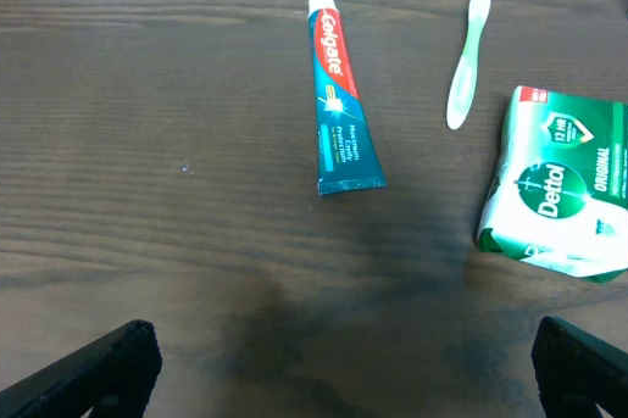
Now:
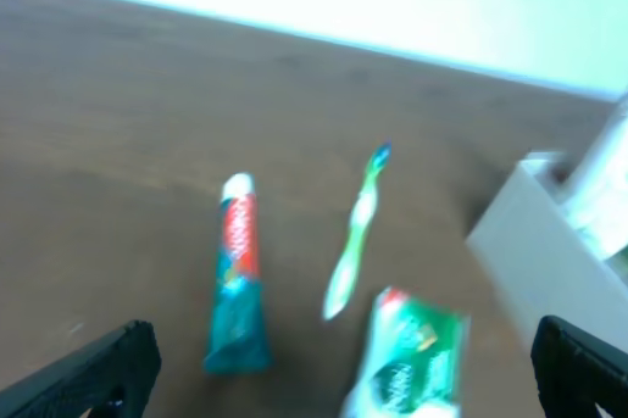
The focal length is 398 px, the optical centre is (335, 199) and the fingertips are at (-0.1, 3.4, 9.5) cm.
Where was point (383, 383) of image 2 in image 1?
[528, 188]
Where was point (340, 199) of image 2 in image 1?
out of view
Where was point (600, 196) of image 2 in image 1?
out of view
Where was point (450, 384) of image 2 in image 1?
[619, 183]
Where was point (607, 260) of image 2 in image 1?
out of view
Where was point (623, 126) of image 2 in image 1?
out of view
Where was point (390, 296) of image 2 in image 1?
[528, 92]
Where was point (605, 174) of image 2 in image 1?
out of view
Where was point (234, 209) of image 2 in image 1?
[324, 20]
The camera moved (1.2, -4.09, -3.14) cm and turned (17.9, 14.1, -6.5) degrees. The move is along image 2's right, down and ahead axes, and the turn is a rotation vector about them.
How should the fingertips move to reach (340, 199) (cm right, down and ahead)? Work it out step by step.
Same point in image 1: out of view, so can't triangulate
Depth by eye: about 34.3 cm
Right of the camera = (x - centre x) * depth / focal length = (340 - 335) * 34.3 / 398 = 0.4 cm
Down from the camera = (y - centre y) * depth / focal length = (199 - 199) * 34.3 / 398 = 0.0 cm
Offset = (right, down, depth) - fingertips = (0.4, 0.0, 34.3) - (-0.1, 3.4, 9.5) = (0.5, -3.4, 24.8) cm
Between the fingers? no
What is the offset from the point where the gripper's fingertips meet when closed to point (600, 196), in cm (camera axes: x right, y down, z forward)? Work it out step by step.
Same point in image 1: out of view, so can't triangulate
Depth by eye: about 24.5 cm
Right of the camera: about 16.5 cm
Down from the camera: about -0.2 cm
Offset = (right, down, depth) - fingertips = (16.5, -0.2, 24.5) - (-0.1, 3.4, 9.5) = (16.6, -3.6, 15.0) cm
Between the fingers? no
